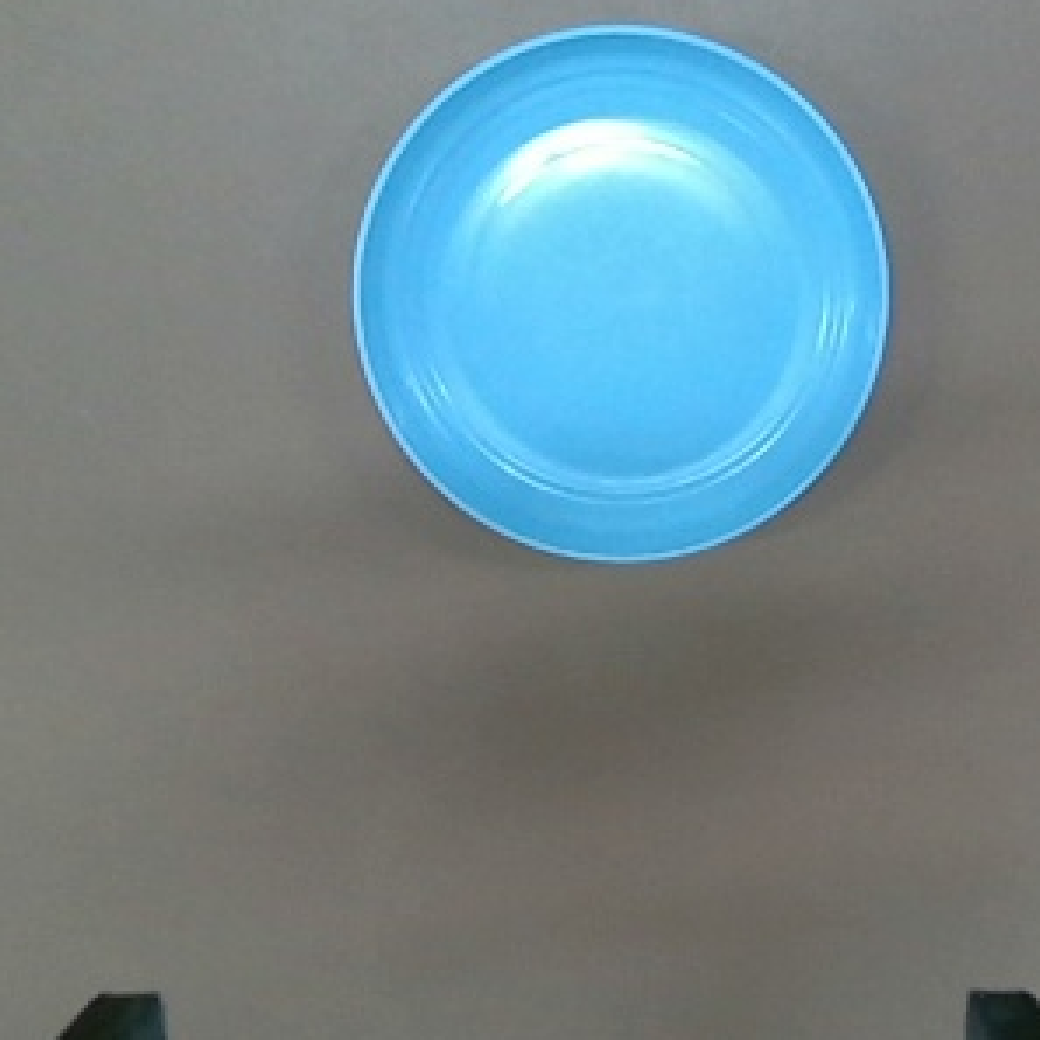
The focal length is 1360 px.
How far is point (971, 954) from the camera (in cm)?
59.6
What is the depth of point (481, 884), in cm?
58.1
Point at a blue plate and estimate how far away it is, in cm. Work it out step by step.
Position in the image: (618, 246)
Edge pixels: (355, 292), (887, 292)
Apparent size = 887 − 355 = 532 px
Physical size ≈ 19.6 cm
Distance from the camera = focal length × physical size ÷ apparent size = 1360 × 19.6 ÷ 532 = 50.1 cm
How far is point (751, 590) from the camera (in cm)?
55.3
